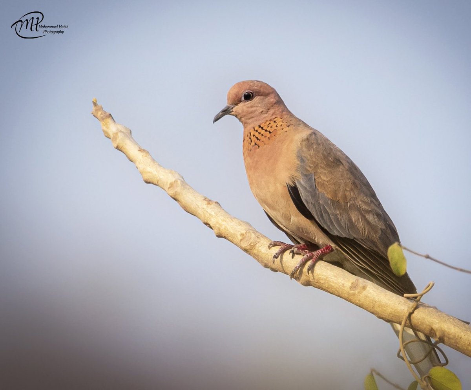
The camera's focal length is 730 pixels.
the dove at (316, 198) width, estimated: 0.079m
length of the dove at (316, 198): 0.240m
